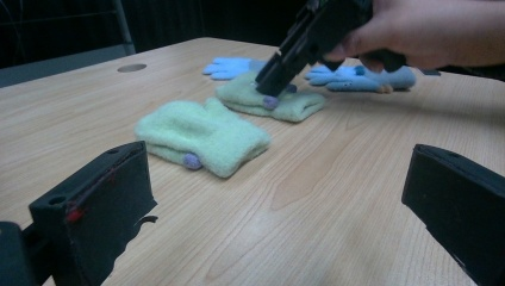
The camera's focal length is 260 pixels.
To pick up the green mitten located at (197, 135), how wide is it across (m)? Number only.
0.100

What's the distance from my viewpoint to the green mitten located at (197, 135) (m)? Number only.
0.216

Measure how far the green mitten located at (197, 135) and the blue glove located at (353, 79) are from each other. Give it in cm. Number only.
23.5

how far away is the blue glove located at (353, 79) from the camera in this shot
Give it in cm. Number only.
34.4

